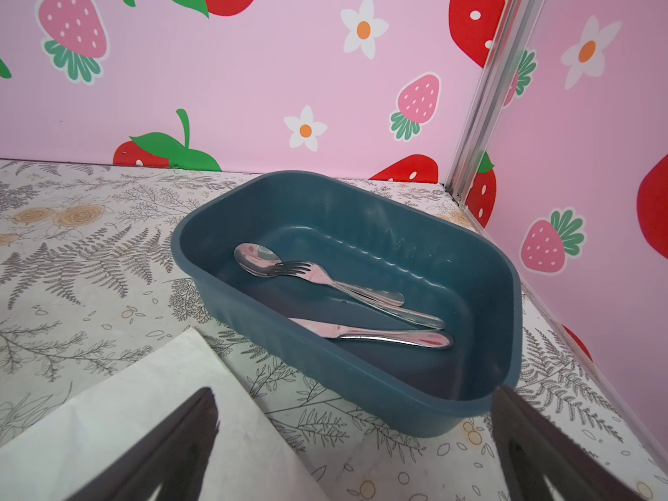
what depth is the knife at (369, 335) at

22.9cm

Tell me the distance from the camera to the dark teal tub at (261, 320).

16.6cm

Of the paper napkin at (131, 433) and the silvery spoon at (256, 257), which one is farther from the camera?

the silvery spoon

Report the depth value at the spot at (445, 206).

41.4cm

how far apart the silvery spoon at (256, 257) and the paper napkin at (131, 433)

13.8cm

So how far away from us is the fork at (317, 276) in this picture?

26.7cm

